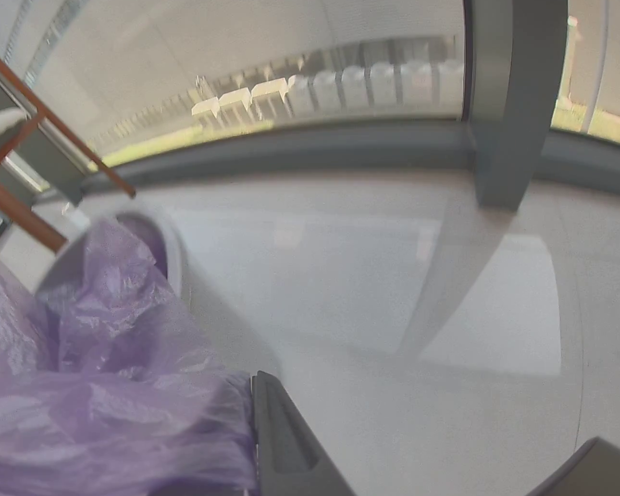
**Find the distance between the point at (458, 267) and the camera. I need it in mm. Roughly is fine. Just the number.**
323

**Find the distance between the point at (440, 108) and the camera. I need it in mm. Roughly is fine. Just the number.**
397

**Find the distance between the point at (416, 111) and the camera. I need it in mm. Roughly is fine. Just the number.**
416

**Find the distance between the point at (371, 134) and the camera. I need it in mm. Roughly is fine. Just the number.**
427

